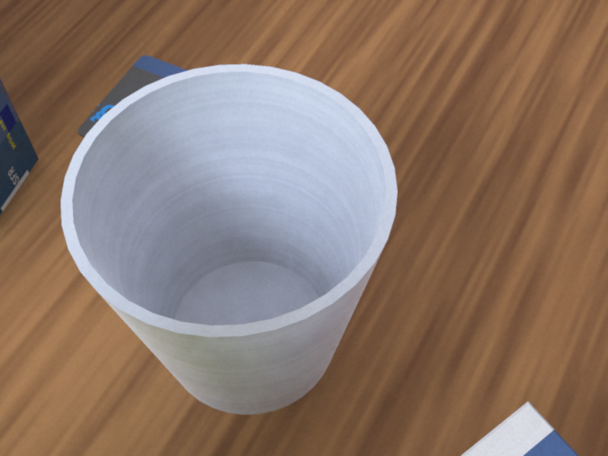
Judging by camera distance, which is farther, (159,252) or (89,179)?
(159,252)

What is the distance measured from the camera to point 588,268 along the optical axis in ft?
0.958

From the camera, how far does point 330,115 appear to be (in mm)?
222

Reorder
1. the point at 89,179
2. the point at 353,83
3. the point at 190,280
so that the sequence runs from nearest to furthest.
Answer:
the point at 89,179
the point at 190,280
the point at 353,83

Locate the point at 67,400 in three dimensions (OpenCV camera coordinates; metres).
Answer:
(-0.083, 0.060, 0.264)

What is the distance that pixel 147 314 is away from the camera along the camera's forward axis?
7.08 inches

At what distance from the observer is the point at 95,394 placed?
265 millimetres

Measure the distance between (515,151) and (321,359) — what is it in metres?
0.144

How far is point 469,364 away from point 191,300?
0.104 metres

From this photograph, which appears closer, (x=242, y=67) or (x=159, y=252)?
(x=242, y=67)

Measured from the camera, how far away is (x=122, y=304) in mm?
181

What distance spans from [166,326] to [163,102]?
7.6 centimetres

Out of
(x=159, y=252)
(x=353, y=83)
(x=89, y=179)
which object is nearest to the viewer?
(x=89, y=179)

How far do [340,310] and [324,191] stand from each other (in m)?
0.060

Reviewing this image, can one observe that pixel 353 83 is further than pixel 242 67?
Yes

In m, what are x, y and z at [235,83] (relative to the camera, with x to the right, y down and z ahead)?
(-0.021, -0.043, 0.227)

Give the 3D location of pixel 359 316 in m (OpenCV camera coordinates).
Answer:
(0.021, 0.033, 0.281)

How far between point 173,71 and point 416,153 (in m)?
0.119

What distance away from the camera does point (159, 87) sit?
220 mm

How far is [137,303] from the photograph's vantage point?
236mm

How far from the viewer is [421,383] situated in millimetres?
267

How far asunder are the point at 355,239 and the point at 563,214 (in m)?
0.115

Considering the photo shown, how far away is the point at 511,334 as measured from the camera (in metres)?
0.277
